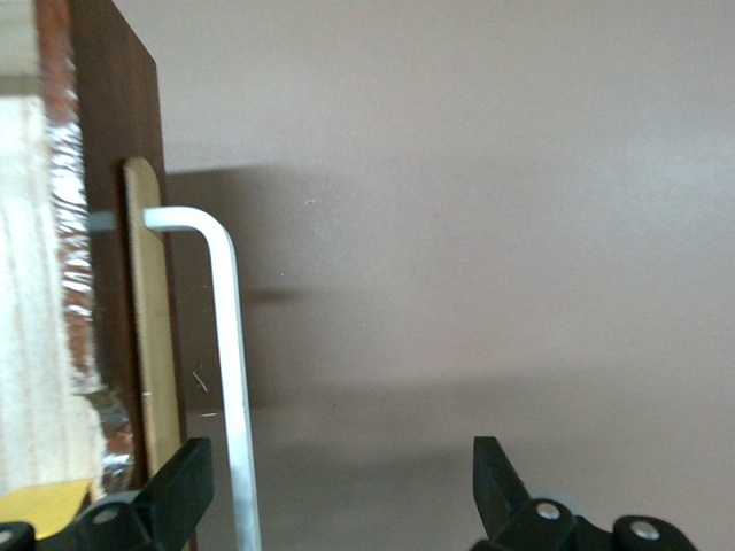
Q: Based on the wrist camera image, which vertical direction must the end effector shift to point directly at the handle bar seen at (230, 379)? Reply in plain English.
That's a move up.
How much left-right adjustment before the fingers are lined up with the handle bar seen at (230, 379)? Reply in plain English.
0.037 meters to the left or so.
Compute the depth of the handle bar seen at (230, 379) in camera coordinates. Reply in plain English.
Estimated at 0.148 meters.
